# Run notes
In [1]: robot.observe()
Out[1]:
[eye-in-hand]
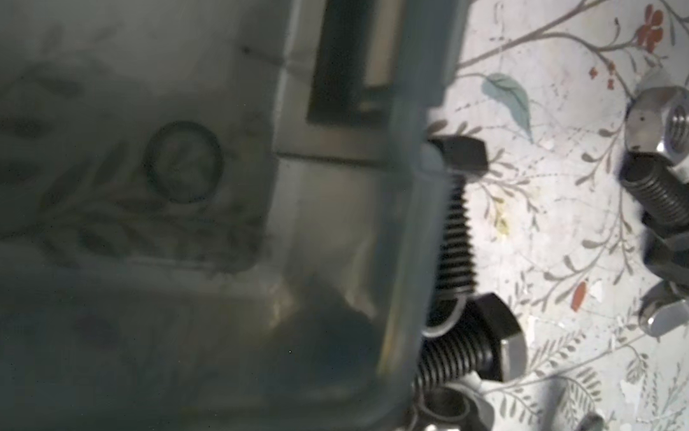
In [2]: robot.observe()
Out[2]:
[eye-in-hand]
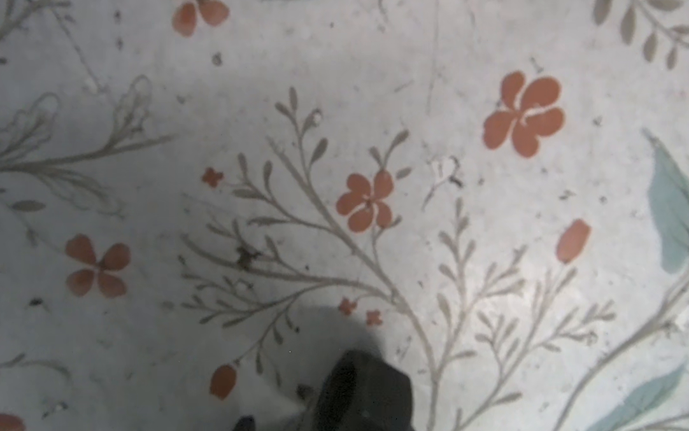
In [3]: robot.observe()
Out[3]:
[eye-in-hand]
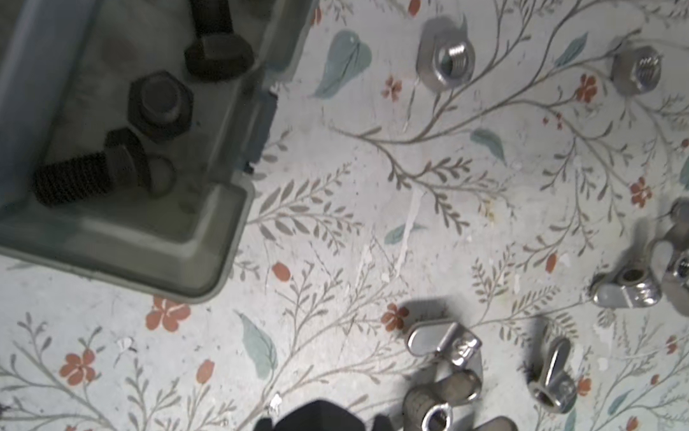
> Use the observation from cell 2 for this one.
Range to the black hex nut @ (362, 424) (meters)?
Roughly 0.083 meters.
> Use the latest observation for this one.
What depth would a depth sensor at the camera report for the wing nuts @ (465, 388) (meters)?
It's about 0.210 meters away.
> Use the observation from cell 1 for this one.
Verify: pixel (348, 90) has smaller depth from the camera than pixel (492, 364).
Yes
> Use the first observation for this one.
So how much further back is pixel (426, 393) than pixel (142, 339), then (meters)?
By about 0.035 meters.
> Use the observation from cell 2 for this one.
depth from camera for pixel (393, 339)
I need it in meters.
It's about 0.100 meters away.
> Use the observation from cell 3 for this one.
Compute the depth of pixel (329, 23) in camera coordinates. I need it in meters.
About 0.183 meters from the camera.
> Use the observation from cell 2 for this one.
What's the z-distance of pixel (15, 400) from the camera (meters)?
Looks like 0.093 meters.
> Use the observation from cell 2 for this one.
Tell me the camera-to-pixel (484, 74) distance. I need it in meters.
Its depth is about 0.087 meters.
